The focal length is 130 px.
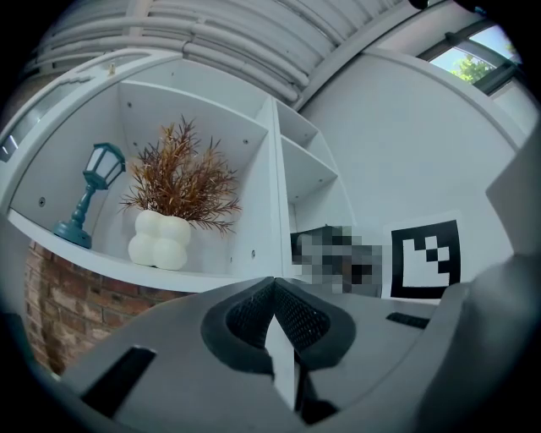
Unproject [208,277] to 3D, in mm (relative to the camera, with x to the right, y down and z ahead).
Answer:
(-60, 60, 106)

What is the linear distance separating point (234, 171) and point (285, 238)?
27.4 cm

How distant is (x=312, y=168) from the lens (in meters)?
0.386

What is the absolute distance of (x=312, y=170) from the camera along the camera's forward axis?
1.292ft

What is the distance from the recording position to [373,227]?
43.4cm

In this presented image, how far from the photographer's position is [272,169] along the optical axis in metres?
0.220

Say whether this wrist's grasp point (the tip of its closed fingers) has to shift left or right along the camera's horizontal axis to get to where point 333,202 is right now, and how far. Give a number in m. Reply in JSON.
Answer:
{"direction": "right", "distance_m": 0.203}

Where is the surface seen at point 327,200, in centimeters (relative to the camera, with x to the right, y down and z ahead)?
(19.9, -4.8, 43.3)

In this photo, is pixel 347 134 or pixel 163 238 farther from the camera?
pixel 347 134

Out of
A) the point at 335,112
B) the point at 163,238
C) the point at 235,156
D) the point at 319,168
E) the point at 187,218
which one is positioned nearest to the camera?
the point at 163,238

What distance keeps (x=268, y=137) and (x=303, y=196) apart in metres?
0.315

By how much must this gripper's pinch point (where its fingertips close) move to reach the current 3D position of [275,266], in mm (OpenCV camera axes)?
(-3, 12, 42)

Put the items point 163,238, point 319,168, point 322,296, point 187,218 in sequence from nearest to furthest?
point 322,296 < point 163,238 < point 187,218 < point 319,168

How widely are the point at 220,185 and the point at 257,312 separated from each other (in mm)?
254

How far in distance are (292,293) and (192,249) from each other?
0.896 feet

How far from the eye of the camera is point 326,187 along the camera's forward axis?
1.466 ft

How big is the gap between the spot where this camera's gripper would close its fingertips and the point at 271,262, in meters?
0.047

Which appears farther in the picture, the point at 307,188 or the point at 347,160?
the point at 347,160

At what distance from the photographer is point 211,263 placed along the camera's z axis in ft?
0.908

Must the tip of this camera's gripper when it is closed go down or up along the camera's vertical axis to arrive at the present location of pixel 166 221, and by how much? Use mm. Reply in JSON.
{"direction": "up", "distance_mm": 43}

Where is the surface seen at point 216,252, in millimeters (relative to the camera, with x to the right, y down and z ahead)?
(-135, 93, 292)

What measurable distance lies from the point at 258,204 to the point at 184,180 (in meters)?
0.132

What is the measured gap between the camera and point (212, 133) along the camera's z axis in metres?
0.256

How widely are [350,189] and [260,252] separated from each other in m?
0.578

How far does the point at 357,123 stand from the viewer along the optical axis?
573 mm

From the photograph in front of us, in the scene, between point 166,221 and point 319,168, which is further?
point 319,168

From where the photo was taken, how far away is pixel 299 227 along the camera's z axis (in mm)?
521
